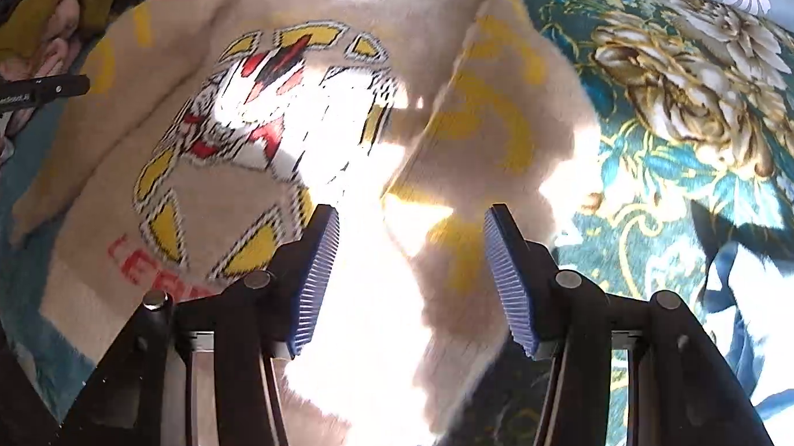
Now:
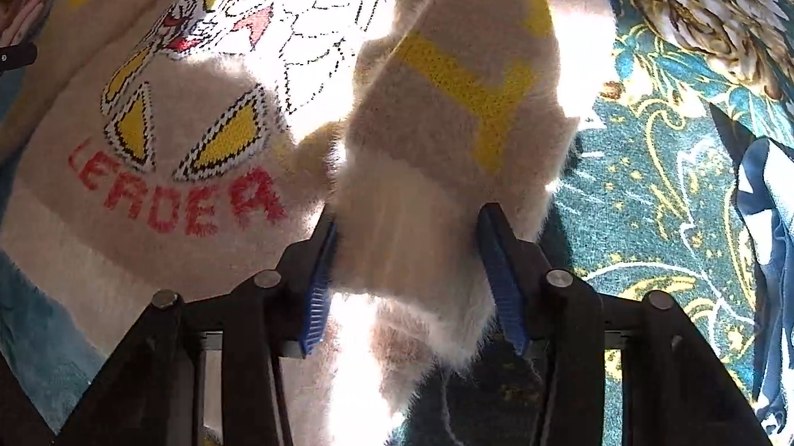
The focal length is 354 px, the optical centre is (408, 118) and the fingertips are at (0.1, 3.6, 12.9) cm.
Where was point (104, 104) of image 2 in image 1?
[136, 202]
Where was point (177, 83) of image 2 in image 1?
[202, 192]
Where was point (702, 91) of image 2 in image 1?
[686, 187]
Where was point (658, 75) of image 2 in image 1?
[642, 176]
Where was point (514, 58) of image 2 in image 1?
[495, 196]
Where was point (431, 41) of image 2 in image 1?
[421, 187]
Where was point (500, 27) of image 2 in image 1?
[482, 168]
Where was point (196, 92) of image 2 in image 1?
[221, 204]
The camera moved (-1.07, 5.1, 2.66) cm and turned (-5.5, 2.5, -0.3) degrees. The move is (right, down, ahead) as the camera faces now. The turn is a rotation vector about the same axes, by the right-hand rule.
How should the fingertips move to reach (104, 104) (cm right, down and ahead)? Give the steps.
Match in image 1: (136, 202)
Lens distortion: too large to triangulate
Depth by eye ≈ 16.9 cm
Right of the camera ≈ -20.1 cm
Down from the camera ≈ -1.0 cm
Offset = (right, down, depth) - fingertips = (-20.1, -1.0, 16.9) - (0.1, 3.6, 12.9) = (-20.2, -4.6, 4.0) cm
Would the fingertips close on that exact spot? no
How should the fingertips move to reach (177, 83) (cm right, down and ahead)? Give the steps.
Match in image 1: (202, 192)
Lens distortion: too large to triangulate
Depth by eye ≈ 18.0 cm
Right of the camera ≈ -14.0 cm
Down from the camera ≈ -2.1 cm
Offset = (right, down, depth) - fingertips = (-14.0, -2.1, 18.0) - (0.1, 3.6, 12.9) = (-14.1, -5.7, 5.1) cm
Would the fingertips close on that exact spot? no
